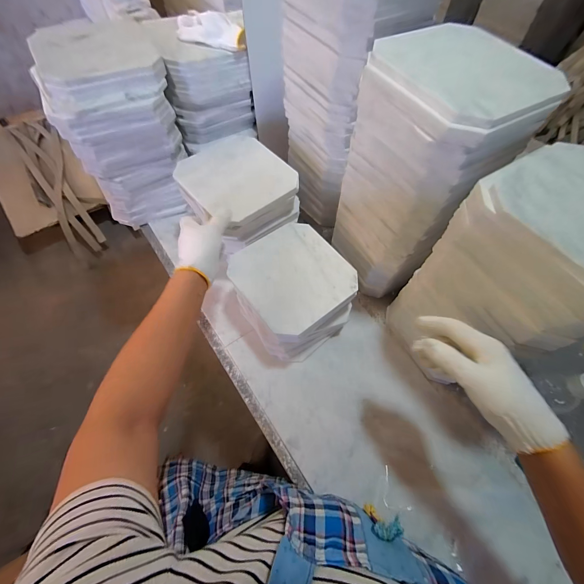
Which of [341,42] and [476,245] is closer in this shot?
[476,245]

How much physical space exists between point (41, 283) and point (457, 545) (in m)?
2.052

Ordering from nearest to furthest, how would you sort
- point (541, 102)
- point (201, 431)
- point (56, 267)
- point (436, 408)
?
point (541, 102) → point (436, 408) → point (201, 431) → point (56, 267)

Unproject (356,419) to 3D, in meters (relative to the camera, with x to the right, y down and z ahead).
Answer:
(0.123, 0.244, 0.532)

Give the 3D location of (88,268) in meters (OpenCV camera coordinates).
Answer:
(-1.170, -0.136, 1.605)

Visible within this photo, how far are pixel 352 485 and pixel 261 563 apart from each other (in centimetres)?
33.8

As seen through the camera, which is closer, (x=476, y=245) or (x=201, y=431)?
(x=476, y=245)

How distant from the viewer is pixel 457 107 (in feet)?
0.996

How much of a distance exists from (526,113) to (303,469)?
0.598 meters

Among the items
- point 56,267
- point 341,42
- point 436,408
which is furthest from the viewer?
point 56,267

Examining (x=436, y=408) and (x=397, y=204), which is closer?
(x=397, y=204)

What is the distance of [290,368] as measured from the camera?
0.562 m

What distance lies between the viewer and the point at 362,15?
37.8 cm

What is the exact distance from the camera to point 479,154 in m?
0.336

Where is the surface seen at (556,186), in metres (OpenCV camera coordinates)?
(0.295, -0.117, 0.311)

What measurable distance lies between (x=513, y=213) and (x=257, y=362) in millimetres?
467

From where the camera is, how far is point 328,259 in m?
0.539

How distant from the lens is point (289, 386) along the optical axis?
54.8 cm

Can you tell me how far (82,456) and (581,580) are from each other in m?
0.489

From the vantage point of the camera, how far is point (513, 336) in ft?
1.192

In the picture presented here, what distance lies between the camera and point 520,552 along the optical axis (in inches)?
17.50

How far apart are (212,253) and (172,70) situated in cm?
42.7

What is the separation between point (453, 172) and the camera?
34.7cm
